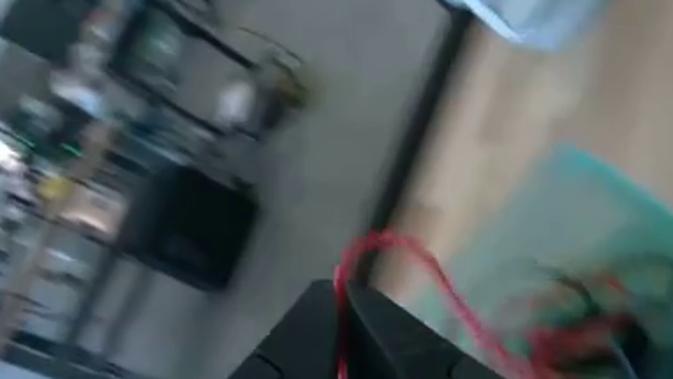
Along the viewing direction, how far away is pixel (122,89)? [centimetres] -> 318.0 cm.
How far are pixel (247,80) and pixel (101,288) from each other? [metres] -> 1.492 m.
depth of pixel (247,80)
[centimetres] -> 347.5 cm.
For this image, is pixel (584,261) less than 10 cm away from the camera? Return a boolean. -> False
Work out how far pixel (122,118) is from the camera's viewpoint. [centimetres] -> 318.2 cm.
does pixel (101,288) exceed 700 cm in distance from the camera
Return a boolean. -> False
